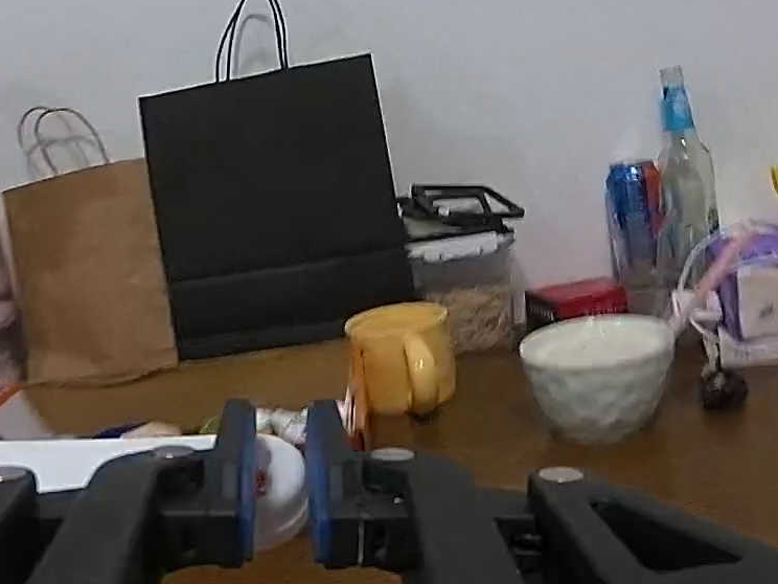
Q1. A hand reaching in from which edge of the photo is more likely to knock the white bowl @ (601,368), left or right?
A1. right

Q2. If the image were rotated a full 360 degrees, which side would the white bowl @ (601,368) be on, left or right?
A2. right

